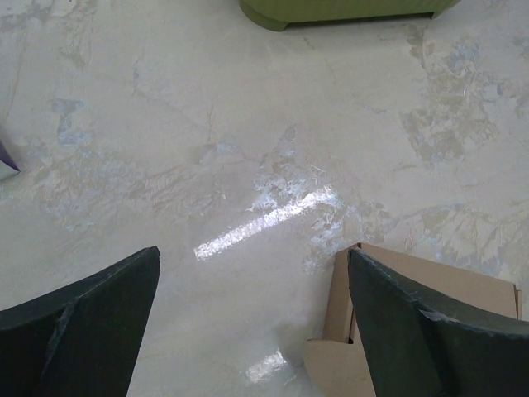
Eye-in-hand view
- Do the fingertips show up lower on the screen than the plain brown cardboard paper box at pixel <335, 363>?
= no
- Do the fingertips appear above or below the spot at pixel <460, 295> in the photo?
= above
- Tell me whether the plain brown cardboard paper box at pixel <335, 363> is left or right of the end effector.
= right
